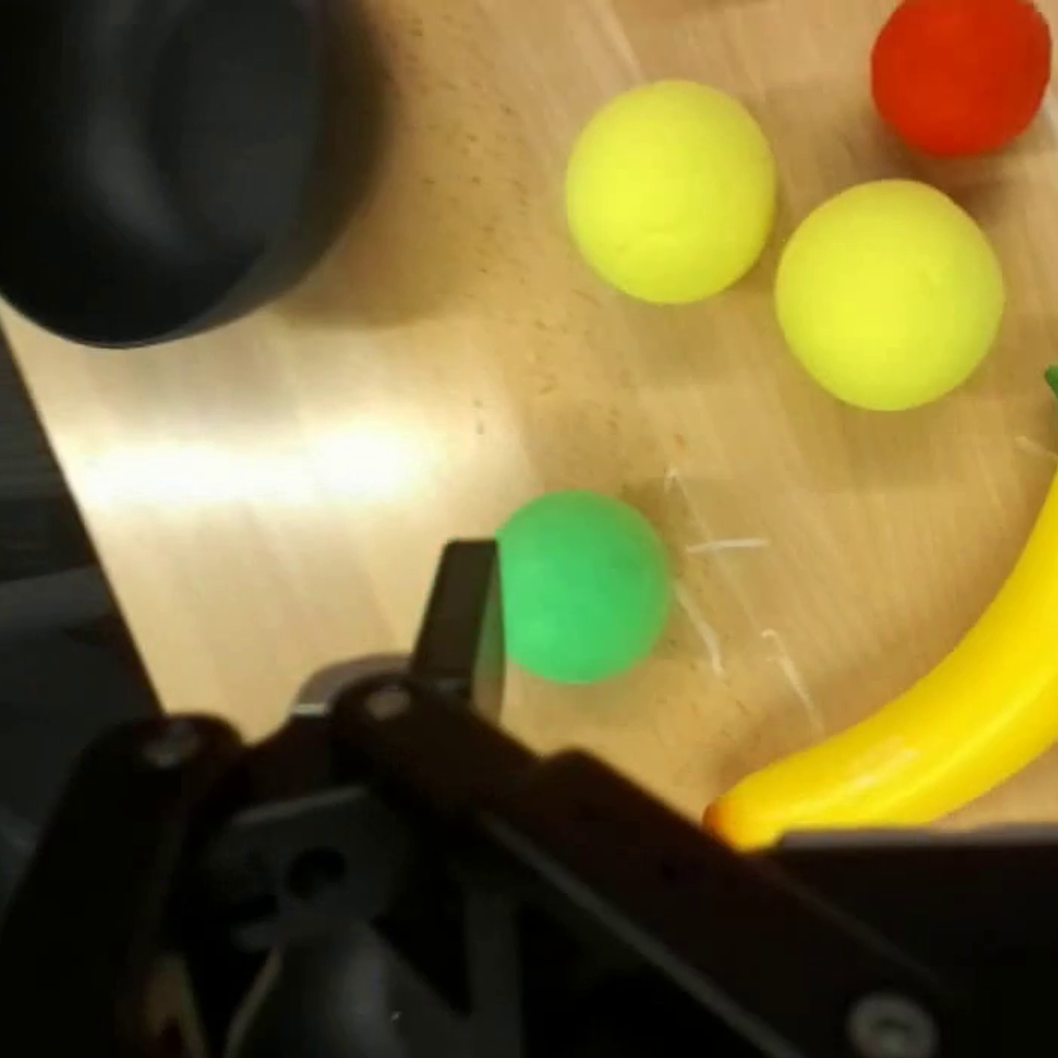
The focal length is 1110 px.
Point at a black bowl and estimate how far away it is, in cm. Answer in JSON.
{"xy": [147, 126], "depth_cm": 40.1}
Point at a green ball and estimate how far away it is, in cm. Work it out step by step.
Pixel: (583, 553)
Edge pixels: (579, 491), (593, 681)
Apparent size = √((593 - 579)² + (681 - 491)²) = 191 px
Physical size ≈ 5.6 cm
Depth = focal length × physical size / apparent size = 1110 × 5.6 / 191 = 32.5 cm
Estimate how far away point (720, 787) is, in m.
0.374
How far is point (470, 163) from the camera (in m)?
0.375
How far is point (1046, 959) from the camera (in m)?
0.080
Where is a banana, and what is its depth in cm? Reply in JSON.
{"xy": [992, 707], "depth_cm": 29.7}
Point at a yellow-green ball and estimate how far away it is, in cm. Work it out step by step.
Pixel: (891, 273)
Edge pixels: (818, 209), (961, 380)
Apparent size = √((961 - 818)² + (380 - 209)²) = 223 px
Physical size ≈ 5.6 cm
Depth = focal length × physical size / apparent size = 1110 × 5.6 / 223 = 27.9 cm
